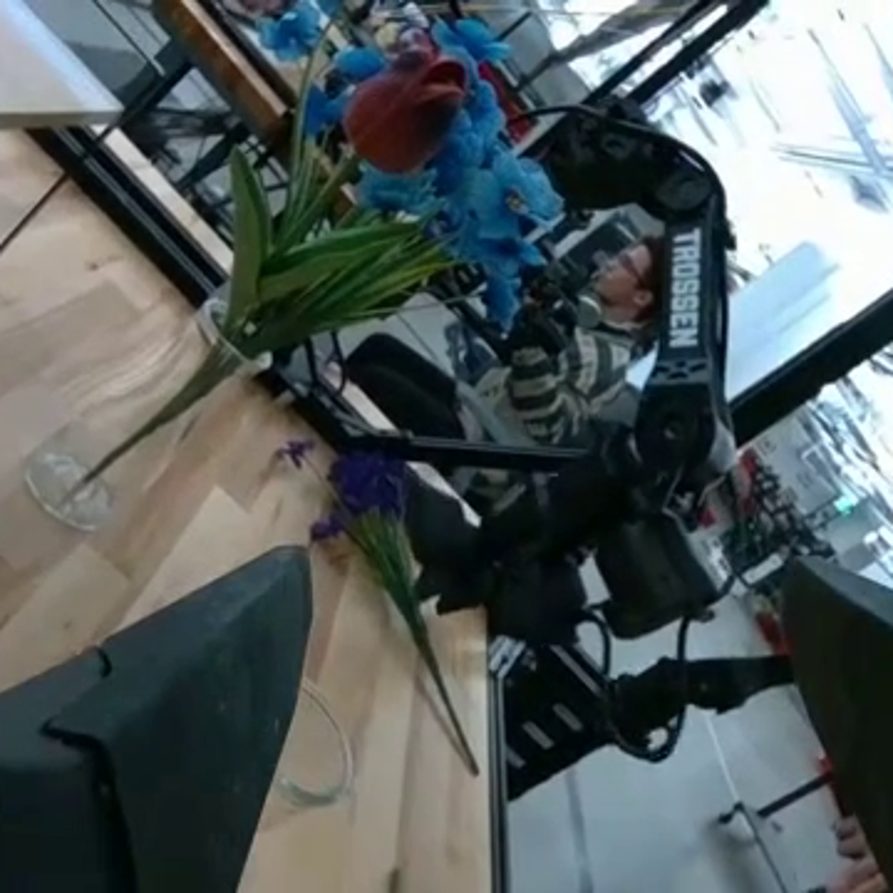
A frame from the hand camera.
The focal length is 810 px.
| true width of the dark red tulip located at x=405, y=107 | 3.6 cm. |
